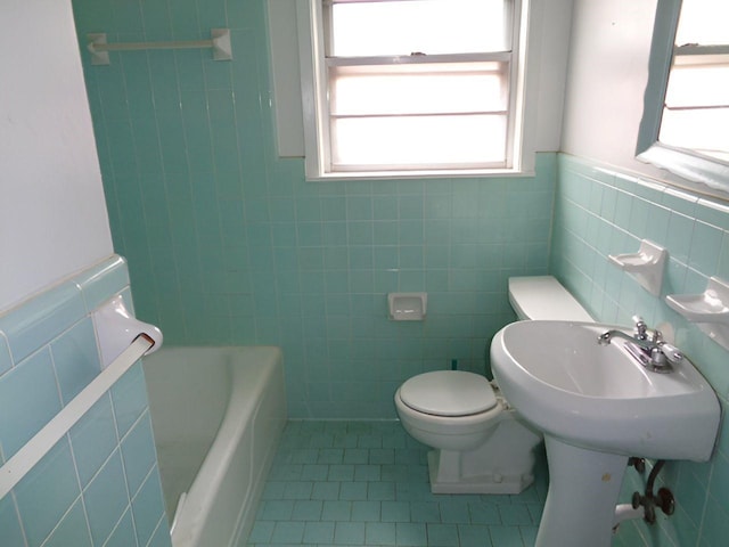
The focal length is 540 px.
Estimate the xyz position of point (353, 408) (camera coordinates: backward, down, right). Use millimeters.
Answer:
(-2625, 654, -52)

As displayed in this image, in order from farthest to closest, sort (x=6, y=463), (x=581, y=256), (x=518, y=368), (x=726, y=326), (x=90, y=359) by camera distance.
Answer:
(x=581, y=256) → (x=518, y=368) → (x=726, y=326) → (x=90, y=359) → (x=6, y=463)

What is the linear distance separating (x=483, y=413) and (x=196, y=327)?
1.36 meters

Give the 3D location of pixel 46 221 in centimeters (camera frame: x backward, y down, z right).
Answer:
(-80, -8, -47)

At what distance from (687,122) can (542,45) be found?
1042 mm

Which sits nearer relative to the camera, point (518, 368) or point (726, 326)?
point (726, 326)

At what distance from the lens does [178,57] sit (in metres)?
2.17

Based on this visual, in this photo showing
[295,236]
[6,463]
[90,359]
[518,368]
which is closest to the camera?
[6,463]

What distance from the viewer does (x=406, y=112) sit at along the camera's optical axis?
2.38m

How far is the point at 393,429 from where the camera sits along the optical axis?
258 centimetres

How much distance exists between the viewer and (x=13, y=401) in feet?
2.29

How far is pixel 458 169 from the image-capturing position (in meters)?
2.40

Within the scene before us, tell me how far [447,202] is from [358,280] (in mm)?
520

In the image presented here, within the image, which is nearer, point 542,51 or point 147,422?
point 147,422

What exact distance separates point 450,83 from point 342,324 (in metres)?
1.16

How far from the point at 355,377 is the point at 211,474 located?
99cm

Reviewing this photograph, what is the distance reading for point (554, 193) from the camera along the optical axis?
228cm

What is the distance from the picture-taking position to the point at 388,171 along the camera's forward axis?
241cm

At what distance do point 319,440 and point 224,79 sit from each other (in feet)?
5.31

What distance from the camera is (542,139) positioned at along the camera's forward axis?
225 cm

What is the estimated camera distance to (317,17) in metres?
2.22

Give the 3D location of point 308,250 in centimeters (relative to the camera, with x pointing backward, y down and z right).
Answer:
(-239, -10, -25)

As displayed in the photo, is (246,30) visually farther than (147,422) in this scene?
Yes
